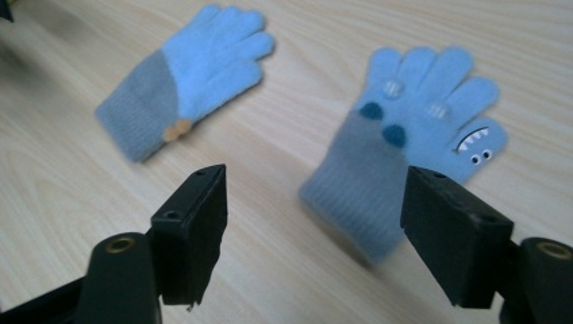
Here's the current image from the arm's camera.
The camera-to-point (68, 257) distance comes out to 19 centimeters.
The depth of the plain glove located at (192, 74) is 20 centimeters.
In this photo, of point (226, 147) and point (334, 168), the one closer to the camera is point (334, 168).
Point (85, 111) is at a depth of 22 centimeters.
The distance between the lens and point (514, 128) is 16 centimeters.
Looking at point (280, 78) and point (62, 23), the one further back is point (62, 23).
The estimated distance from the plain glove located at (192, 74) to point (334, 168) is 12 centimeters.
